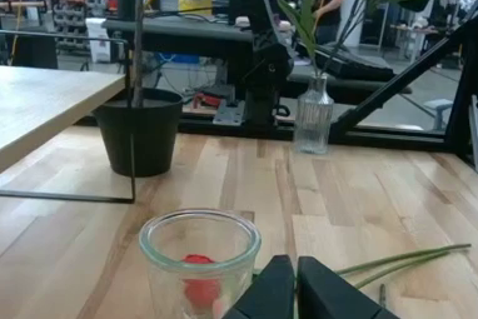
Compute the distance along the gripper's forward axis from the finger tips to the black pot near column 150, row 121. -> 41.2 cm
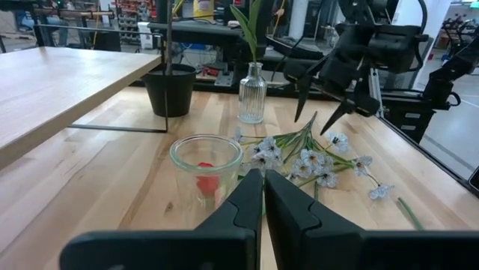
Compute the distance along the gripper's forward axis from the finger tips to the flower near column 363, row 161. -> 28.5 cm
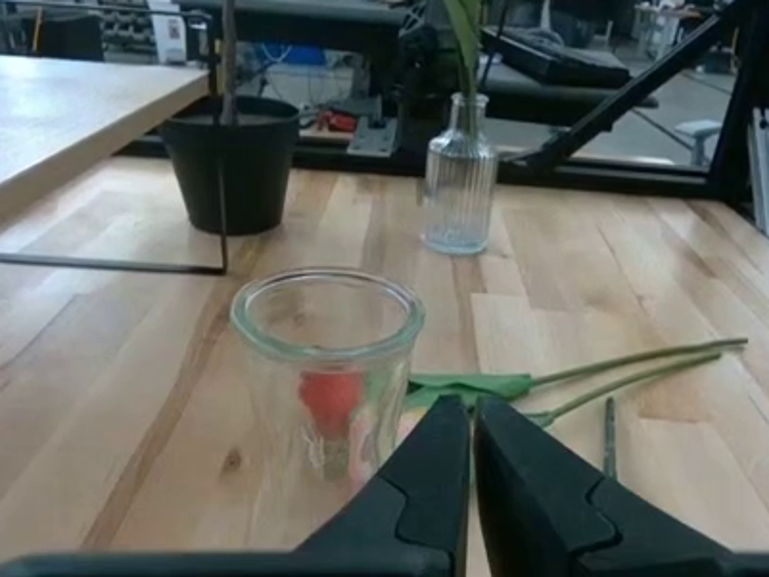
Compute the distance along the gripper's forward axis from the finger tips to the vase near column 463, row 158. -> 40.8 cm
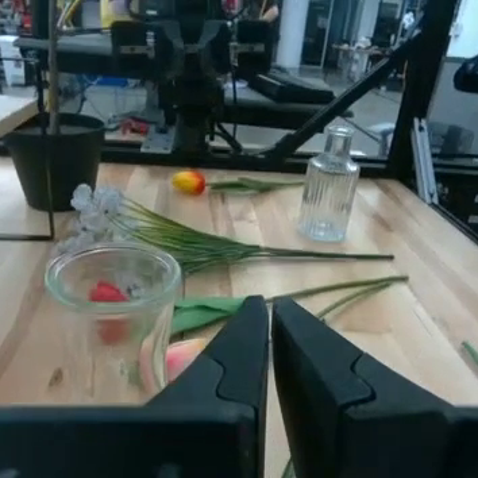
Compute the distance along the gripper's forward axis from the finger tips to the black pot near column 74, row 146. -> 40.4 cm
